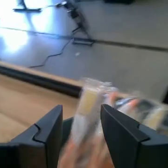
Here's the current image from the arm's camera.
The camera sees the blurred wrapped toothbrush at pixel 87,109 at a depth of 0.199 m.
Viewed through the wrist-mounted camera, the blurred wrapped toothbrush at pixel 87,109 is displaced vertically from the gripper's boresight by 0.046 m down.
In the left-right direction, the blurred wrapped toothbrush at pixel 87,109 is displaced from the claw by 0.013 m right.
